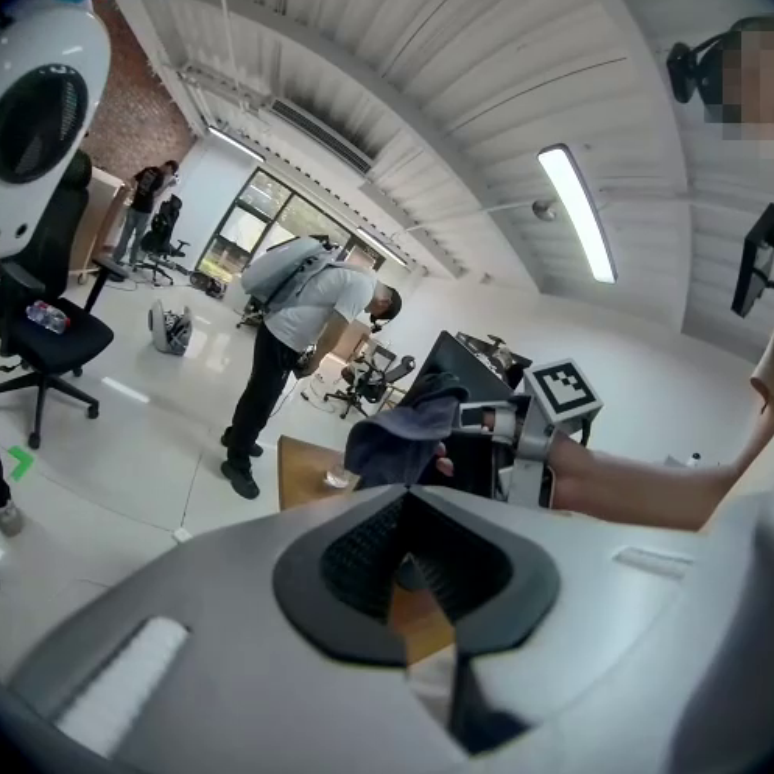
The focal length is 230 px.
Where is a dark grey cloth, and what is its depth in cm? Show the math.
Position in the image: (391, 444)
Edge pixels: (356, 473), (468, 396)
Span in pixels = √((468 - 356)² + (473 - 396)²) = 136 px
Actual span ≈ 13.8 cm
Distance = focal length · actual span / span in pixels = 230 · 13.8 / 136 = 23.3 cm
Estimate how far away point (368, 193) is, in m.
2.990
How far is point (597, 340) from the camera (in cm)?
202.1
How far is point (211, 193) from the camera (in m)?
3.166
